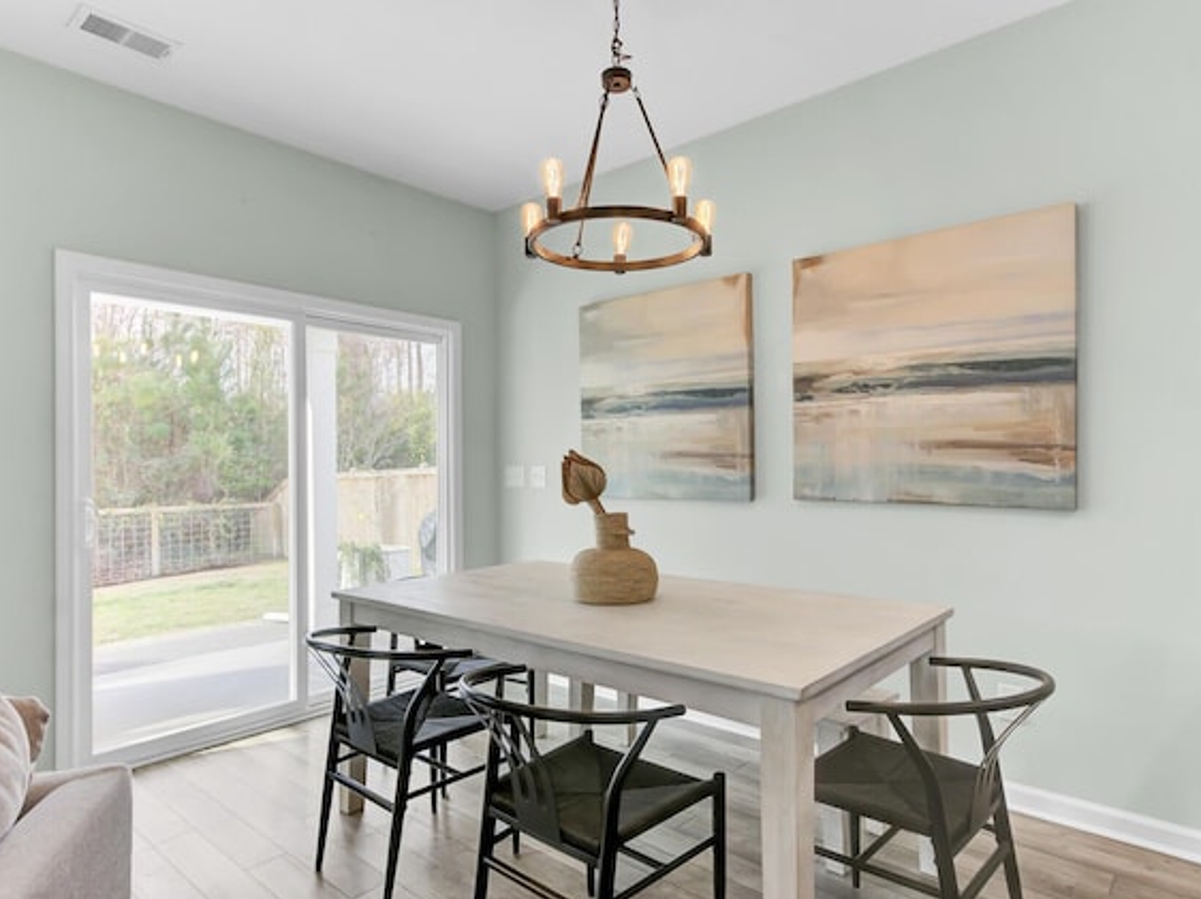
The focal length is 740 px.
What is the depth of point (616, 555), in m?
2.170
